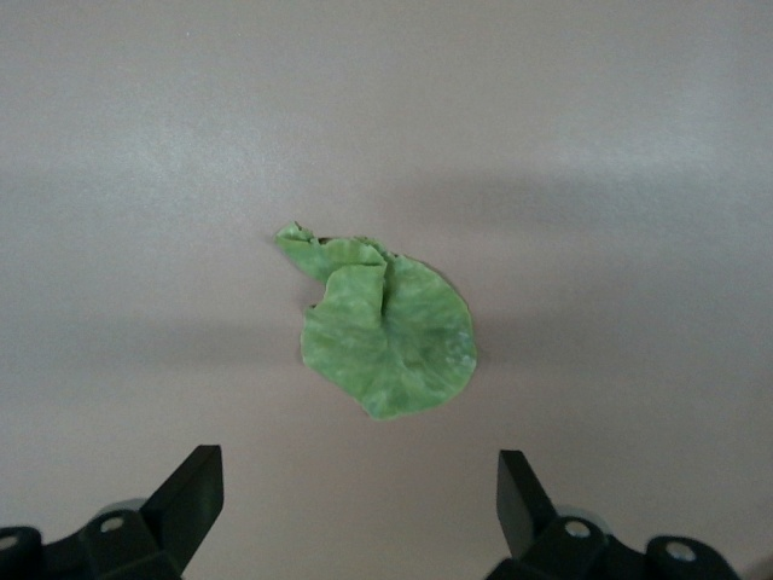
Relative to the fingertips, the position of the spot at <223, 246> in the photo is higher.
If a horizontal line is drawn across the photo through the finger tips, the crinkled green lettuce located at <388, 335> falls above it.
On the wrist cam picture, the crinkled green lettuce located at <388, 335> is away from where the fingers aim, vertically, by 1 in up.
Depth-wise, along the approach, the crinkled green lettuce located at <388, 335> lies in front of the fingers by 6 in.
